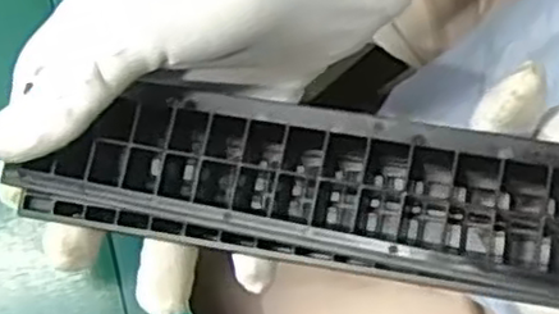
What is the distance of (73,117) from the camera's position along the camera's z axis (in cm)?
23.5

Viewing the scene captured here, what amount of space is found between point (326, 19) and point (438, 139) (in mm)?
44

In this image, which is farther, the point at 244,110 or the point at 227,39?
the point at 244,110

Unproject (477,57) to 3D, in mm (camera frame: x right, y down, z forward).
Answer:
(81, -41, 361)

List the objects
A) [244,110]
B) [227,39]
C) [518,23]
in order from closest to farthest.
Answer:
[227,39]
[244,110]
[518,23]

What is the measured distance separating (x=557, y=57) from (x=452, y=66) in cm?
5.5

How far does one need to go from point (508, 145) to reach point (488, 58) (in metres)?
0.130

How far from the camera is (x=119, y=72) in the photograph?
0.228 metres

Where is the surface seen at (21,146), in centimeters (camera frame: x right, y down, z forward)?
(-7.3, -0.3, 23.8)

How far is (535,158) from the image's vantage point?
22.9 cm

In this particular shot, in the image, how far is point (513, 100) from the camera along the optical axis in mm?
225

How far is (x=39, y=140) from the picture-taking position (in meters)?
0.236

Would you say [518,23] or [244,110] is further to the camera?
[518,23]

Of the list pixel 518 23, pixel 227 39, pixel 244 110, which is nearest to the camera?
pixel 227 39

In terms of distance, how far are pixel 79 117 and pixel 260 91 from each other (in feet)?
0.214

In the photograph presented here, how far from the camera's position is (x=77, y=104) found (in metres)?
0.233

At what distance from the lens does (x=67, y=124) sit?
236 millimetres

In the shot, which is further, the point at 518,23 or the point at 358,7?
the point at 518,23

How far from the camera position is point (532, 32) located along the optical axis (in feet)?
1.111

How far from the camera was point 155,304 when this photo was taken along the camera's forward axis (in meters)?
0.270

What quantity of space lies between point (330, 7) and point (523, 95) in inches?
2.16

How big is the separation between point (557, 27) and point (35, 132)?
0.200 meters

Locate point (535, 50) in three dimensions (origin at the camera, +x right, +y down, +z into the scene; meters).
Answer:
(0.098, -0.041, 0.337)
